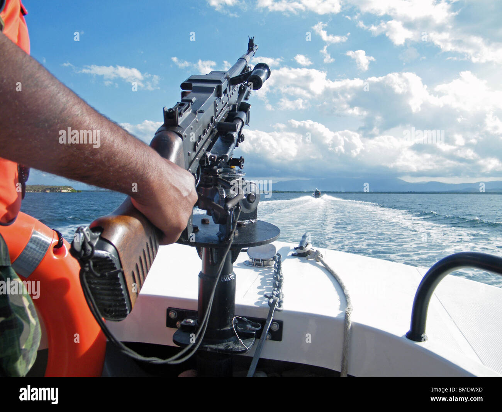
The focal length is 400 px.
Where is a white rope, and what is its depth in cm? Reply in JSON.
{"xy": [346, 313], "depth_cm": 108.6}
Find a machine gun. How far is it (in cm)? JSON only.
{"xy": [215, 186], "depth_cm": 85.2}
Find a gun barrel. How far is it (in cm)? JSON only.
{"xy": [243, 59], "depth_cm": 138.4}
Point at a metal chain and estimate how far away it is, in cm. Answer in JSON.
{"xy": [277, 284], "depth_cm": 127.5}
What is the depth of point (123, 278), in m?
0.54
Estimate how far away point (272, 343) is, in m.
1.12
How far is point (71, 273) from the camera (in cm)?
111.6
